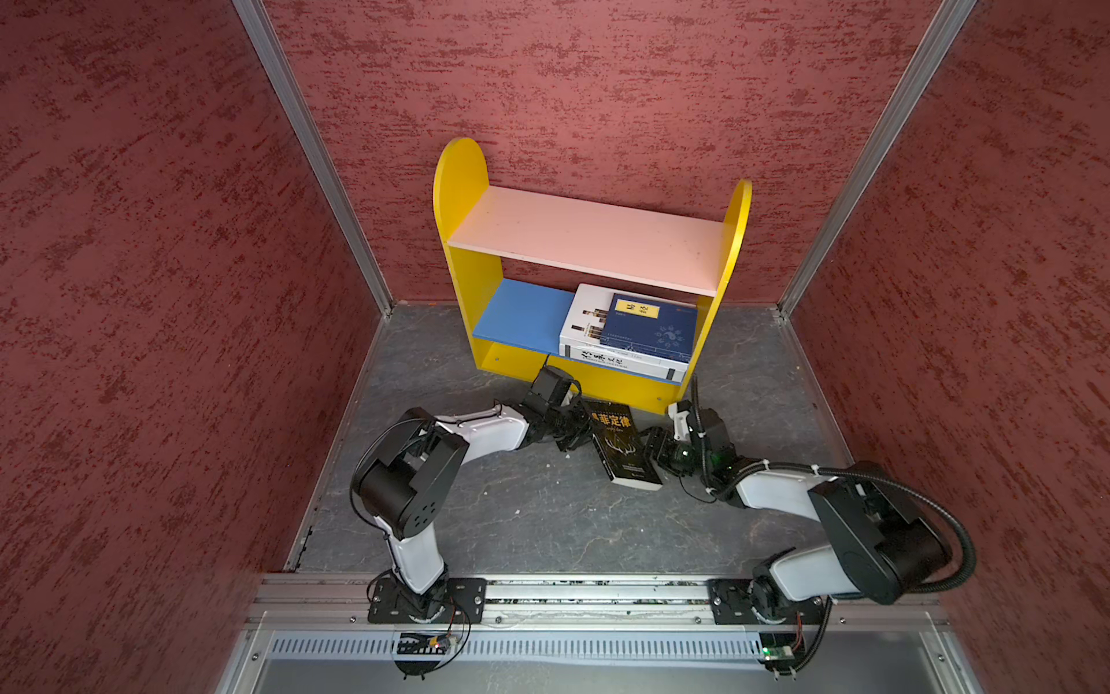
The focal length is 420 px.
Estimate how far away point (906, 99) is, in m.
0.834
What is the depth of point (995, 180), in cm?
67.3
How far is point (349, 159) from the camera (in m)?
0.950
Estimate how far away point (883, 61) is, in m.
0.805
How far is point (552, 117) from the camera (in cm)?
86.4
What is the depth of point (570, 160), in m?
0.934
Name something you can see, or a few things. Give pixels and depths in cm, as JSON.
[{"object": "aluminium base rail", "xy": [594, 621], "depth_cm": 74.2}]
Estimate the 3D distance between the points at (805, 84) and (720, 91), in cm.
16.7
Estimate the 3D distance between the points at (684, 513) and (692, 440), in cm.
20.6
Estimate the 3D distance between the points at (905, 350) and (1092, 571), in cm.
41.3
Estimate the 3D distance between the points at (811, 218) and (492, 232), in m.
0.819
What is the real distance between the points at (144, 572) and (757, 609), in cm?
92.2
